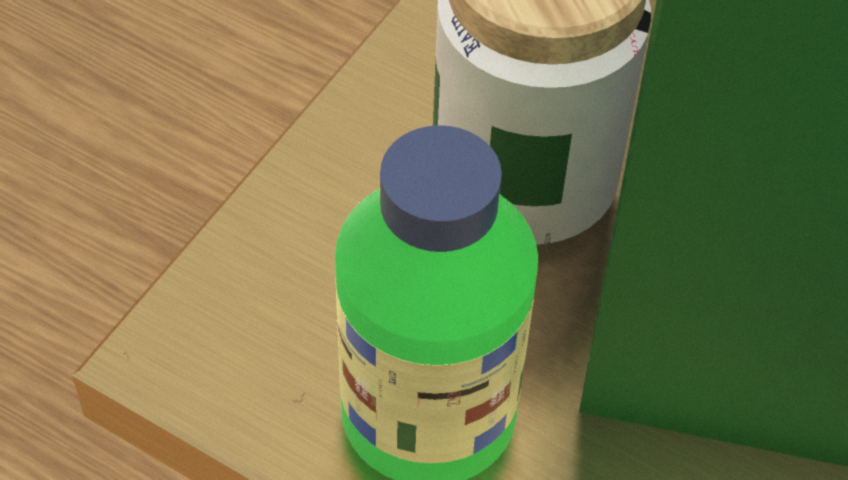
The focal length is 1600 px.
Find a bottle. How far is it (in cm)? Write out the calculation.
Position in the image: (433, 310)
Endpoints: (336, 302), (532, 302)
Span in the image = 532 − 336 = 196 px
Real span ≈ 5.2 cm
Distance from the camera = focal length × real span / span in the image = 1600 × 5.2 / 196 = 42.4 cm
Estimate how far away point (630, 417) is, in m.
0.49
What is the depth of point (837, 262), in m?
0.40
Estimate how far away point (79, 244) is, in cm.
163.7
